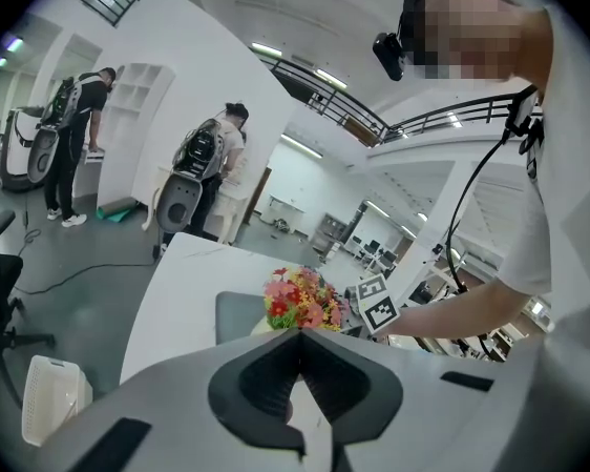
The depth of the point at 282,179 is 4.42 m.
The depth of the point at 297,255 is 3.30 m.
The depth of the point at 357,216 is 4.88 m.
The depth of the point at 417,122 is 2.50 m.
The depth of the point at 314,166 is 4.37 m.
The depth of the point at 421,127 is 2.28 m.
The point at 440,264 lies at roughly 4.01 m from the camera.
